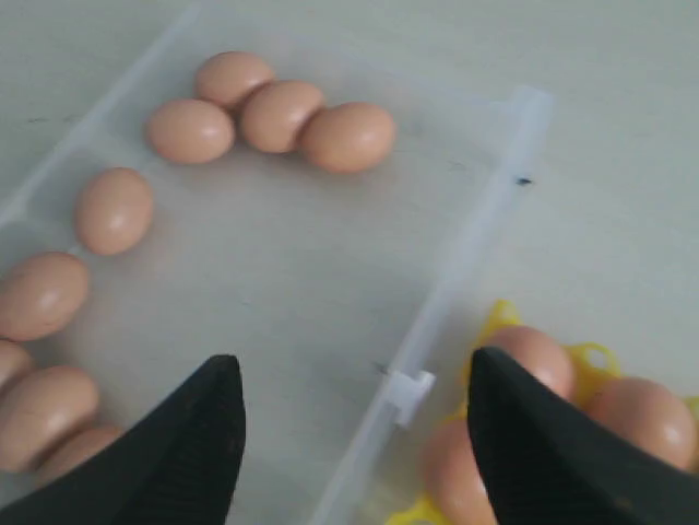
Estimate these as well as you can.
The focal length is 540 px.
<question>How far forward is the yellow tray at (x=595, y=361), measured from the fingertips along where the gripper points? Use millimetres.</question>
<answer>113 millimetres.</answer>
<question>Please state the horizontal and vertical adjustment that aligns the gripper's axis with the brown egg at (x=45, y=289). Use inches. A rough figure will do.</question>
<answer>The gripper should go 6 inches to the left and 2 inches down.</answer>
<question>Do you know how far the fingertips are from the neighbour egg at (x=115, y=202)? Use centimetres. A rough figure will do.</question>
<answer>About 25 centimetres.</answer>
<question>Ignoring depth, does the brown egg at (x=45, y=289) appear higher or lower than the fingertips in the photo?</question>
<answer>The brown egg at (x=45, y=289) is higher in the photo.</answer>
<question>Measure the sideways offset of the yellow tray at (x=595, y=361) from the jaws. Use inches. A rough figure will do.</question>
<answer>Best guess: 4 inches to the right.</answer>
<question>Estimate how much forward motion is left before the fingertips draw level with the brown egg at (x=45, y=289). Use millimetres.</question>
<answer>Approx. 166 millimetres.</answer>
